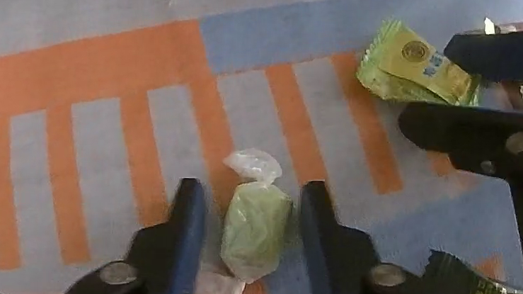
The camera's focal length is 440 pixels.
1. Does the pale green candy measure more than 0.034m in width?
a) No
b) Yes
a
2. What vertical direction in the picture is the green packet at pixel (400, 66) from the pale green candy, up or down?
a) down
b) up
b
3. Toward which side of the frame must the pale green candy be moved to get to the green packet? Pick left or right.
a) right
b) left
a
